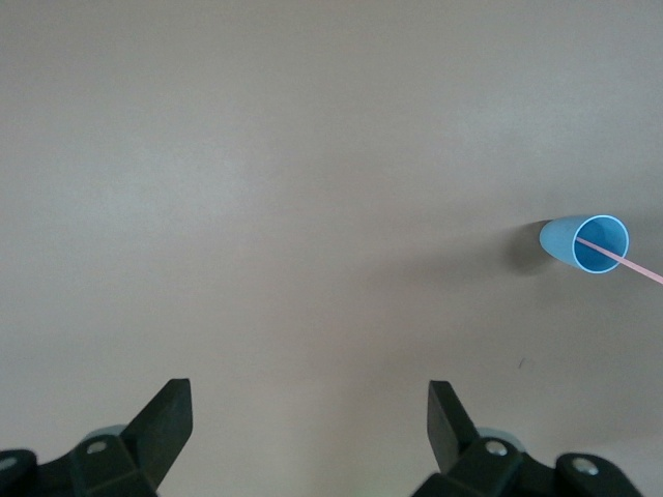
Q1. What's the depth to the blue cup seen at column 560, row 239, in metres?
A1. 0.562 metres

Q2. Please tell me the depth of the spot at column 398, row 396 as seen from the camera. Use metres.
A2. 0.658 metres

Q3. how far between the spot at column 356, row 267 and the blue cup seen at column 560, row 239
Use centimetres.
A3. 29.5 centimetres

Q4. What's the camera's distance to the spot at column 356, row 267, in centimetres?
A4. 62.7 centimetres

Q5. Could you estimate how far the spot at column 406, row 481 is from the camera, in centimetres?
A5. 68.0 centimetres

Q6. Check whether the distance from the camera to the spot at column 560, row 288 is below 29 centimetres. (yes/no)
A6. no

